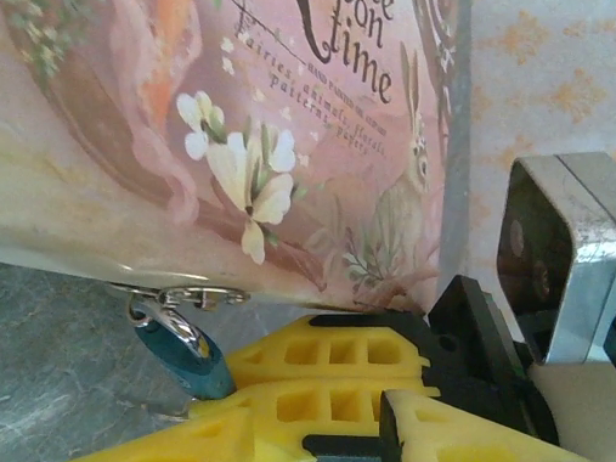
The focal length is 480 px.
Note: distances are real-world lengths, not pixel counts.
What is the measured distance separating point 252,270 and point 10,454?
0.12m

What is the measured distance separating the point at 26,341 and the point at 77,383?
2.7 centimetres

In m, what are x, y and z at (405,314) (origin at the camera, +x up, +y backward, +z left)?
(-0.027, -0.157, -0.032)

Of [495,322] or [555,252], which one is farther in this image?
[495,322]

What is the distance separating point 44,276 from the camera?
16.4cm

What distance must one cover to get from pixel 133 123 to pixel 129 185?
11mm

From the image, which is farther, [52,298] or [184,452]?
[52,298]

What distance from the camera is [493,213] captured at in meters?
0.63

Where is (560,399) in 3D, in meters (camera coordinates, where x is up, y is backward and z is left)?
(-0.049, -0.136, -0.073)

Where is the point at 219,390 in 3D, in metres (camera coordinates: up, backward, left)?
(-0.042, -0.125, 0.023)

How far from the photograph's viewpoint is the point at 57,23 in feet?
0.25

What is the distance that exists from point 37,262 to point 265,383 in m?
0.07

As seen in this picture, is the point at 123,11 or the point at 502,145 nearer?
the point at 123,11

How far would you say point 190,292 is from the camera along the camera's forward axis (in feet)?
0.34

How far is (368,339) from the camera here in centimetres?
14.6

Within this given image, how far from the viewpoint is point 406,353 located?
142mm

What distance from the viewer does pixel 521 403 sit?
140 mm

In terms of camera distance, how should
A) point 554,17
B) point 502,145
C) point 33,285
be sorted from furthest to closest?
point 502,145 → point 554,17 → point 33,285

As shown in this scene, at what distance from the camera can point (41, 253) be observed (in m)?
0.08

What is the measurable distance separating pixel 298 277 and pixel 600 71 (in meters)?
0.55

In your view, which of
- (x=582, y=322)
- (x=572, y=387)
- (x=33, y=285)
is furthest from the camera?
(x=33, y=285)

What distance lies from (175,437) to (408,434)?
0.119 feet

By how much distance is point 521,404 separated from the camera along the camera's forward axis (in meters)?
0.14
